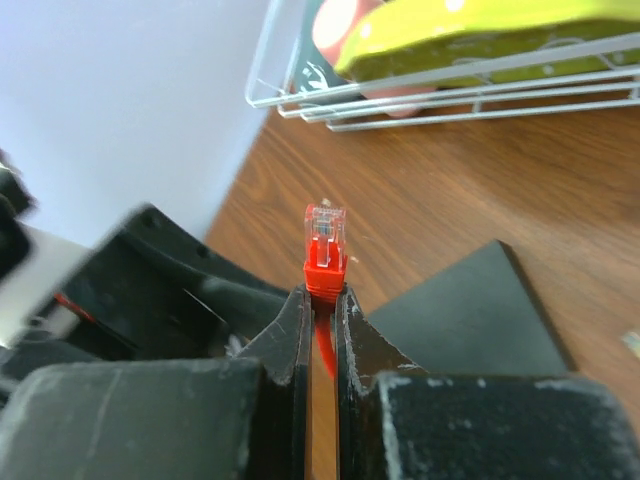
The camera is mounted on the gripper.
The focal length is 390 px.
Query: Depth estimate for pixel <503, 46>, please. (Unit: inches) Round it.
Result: about 8 inches
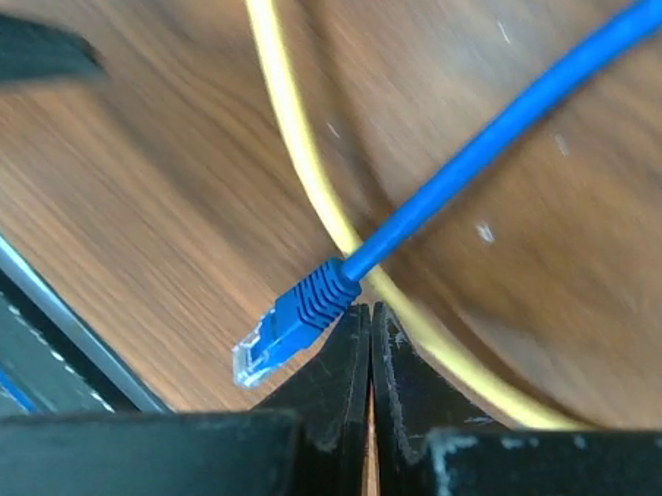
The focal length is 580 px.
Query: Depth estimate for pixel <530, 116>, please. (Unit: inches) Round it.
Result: about 5 inches
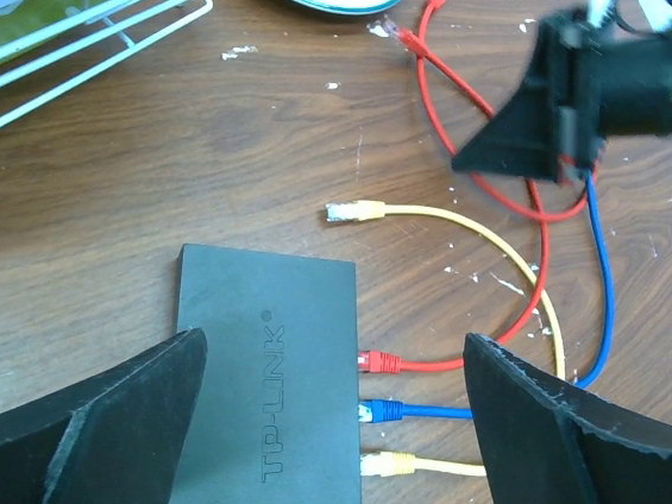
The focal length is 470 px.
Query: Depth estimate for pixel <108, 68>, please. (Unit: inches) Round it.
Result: about 11 inches
